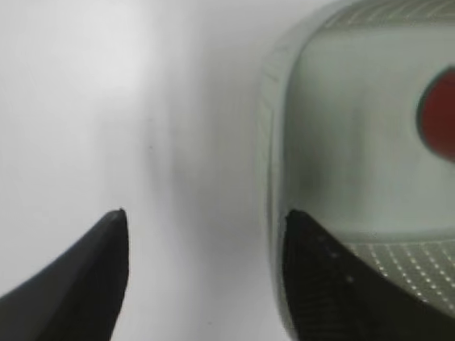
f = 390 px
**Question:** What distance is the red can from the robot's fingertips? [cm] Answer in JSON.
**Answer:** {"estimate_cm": 17.1}

